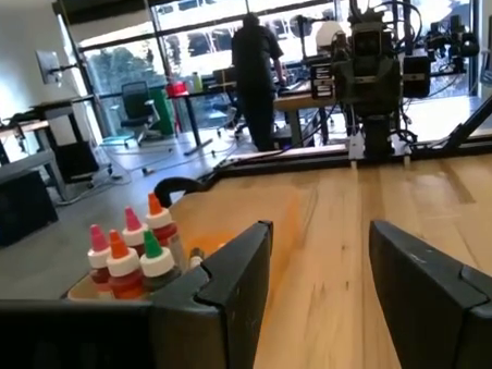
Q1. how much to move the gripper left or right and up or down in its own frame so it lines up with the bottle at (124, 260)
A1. left by 15.7 centimeters; down by 12.1 centimeters

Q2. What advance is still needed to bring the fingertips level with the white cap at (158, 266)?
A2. 16.4 centimeters

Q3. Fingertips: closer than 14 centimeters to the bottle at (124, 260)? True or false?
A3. false

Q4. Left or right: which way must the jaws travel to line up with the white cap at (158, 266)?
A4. left

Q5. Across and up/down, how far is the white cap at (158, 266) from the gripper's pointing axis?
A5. left by 12.5 centimeters; down by 12.2 centimeters

